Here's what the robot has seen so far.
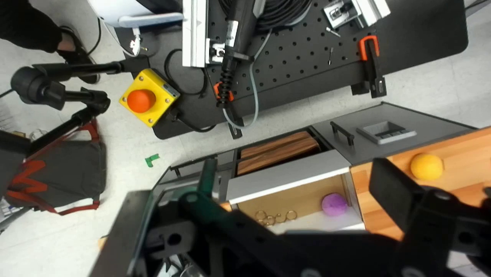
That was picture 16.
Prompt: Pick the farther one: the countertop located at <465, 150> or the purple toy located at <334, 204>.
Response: the purple toy

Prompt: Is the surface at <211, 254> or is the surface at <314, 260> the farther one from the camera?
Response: the surface at <211, 254>

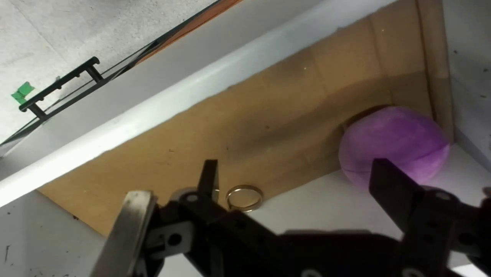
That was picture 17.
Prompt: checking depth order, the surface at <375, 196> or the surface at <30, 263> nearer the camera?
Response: the surface at <375, 196>

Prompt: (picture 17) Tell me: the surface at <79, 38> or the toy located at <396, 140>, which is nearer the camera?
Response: the toy located at <396, 140>

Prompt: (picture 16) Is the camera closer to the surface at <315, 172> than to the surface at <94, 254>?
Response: yes

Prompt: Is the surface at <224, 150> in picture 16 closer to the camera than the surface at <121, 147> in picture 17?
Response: no

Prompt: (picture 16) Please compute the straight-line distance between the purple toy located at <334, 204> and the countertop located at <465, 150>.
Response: 35.1 cm

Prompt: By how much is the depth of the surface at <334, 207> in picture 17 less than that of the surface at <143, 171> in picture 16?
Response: 119.9 cm

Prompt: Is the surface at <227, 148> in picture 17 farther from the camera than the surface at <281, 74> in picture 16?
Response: no

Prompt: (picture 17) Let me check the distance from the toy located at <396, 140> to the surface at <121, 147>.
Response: 20.2 cm

